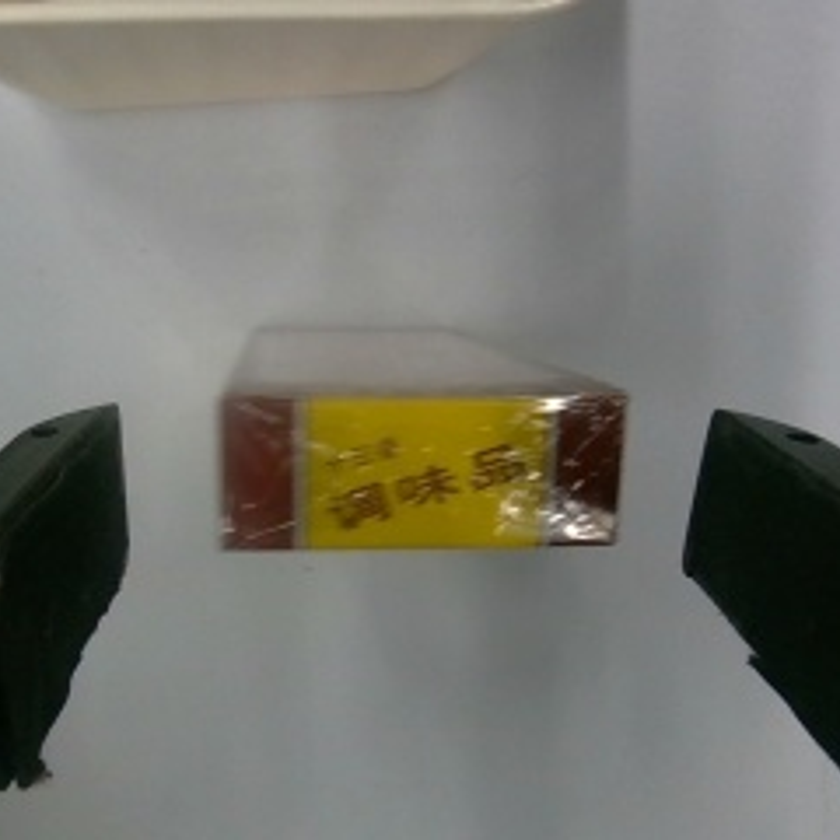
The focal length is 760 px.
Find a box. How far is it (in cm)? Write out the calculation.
Location: (407, 442)
Endpoints: (222, 439), (621, 439)
Span in the image = 621 − 222 = 399 px
Physical span ≈ 5.7 cm
Distance from the camera = focal length × physical span ÷ span in the image = 760 × 5.7 ÷ 399 = 10.9 cm
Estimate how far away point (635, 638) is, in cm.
25.1
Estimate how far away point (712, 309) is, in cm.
23.4
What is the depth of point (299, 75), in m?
0.179
